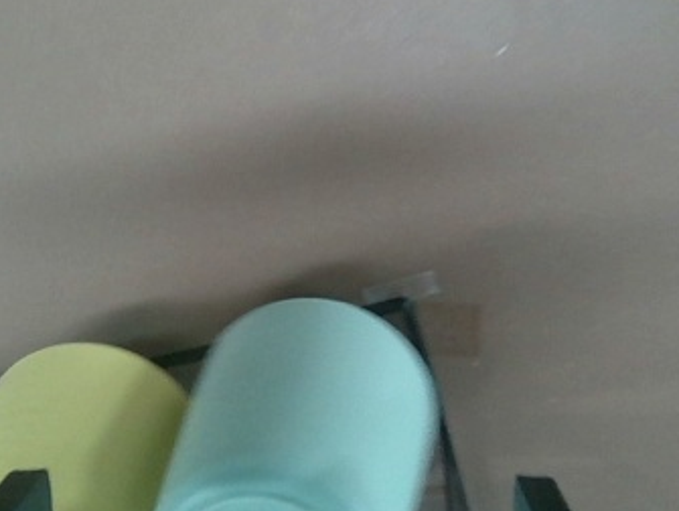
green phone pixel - not in this picture
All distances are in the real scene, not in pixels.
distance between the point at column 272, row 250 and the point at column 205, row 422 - 5.1 inches
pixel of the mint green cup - column 292, row 487
